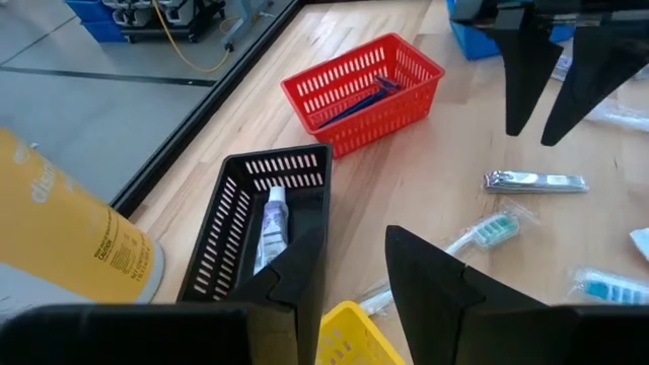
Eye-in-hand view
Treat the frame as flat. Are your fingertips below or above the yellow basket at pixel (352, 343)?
In the frame, the fingertips are above the yellow basket at pixel (352, 343).
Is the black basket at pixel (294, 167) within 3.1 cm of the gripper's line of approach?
No
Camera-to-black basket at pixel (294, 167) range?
About 32.7 cm.
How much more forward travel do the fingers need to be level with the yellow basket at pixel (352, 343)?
About 7.2 cm along the axis.
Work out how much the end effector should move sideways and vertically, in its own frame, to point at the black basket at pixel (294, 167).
Move 4.3 cm to the left and 3.9 cm down.
